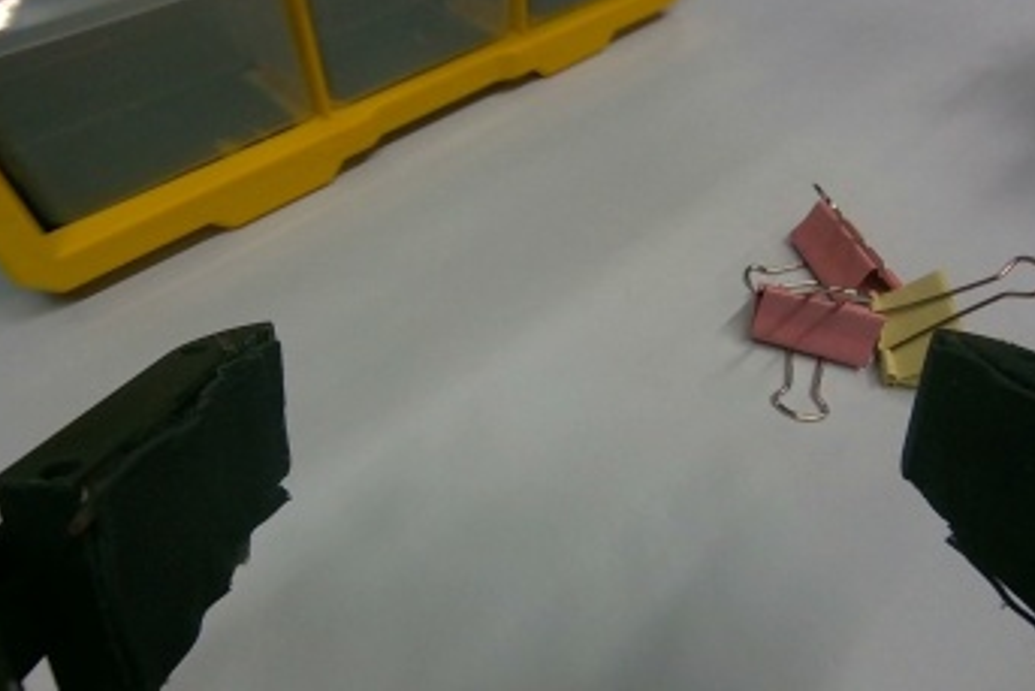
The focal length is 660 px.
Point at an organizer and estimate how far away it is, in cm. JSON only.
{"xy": [137, 101], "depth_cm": 23.6}
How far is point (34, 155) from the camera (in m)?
0.222
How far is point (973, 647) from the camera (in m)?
0.176
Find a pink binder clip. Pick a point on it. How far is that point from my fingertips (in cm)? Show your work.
Where the fingertips would meet: pixel (589, 373), depth ~ 11.4 cm
Pink binder clip: pixel (837, 254), depth ~ 25.3 cm
Ahead = object depth - fingertip depth = 25.3 - 11.4 = 13.9 cm
Right of the fingertips ~ 10.8 cm
Down from the fingertips ~ -3.6 cm
Straight-line distance = sqrt(ahead**2 + right**2 + down**2) = sqrt(13.9**2 + 10.8**2 + (-3.6)**2) = 18.0 cm
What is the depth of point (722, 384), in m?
0.231
